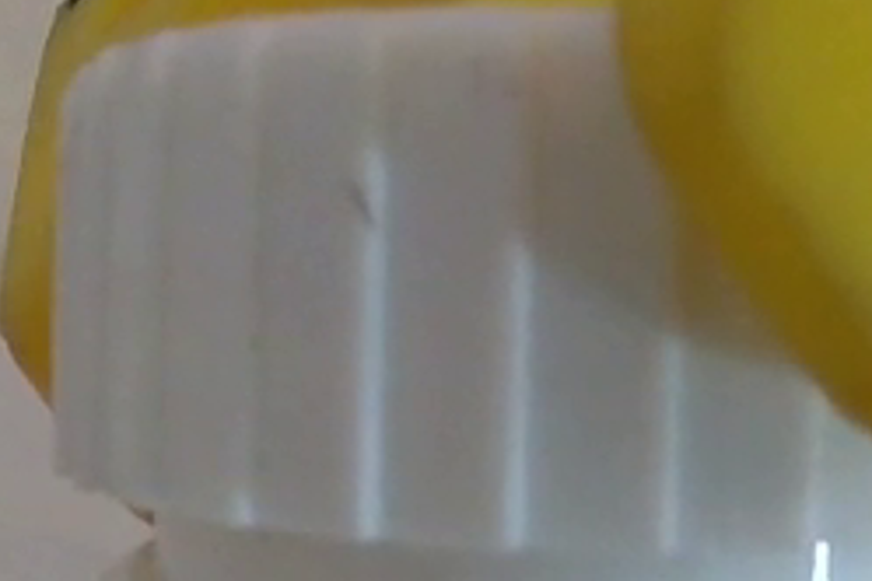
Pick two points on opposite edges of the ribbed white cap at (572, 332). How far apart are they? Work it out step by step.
Actual size: about 2.1 cm
Endpoints: (572, 12), (572, 547)
Size in the image = 547 - 12 = 535 px
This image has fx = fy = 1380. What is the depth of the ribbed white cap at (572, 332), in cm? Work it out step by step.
Depth = focal length * actual size / size in the image = 1380 * 2.1 / 535 = 5.4 cm
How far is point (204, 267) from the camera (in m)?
0.06
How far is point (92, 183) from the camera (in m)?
0.07
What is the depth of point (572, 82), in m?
0.05
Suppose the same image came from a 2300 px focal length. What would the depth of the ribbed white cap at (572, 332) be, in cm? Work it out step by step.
Depth = focal length * actual size / size in the image = 2300 * 2.1 / 535 = 9.0 cm
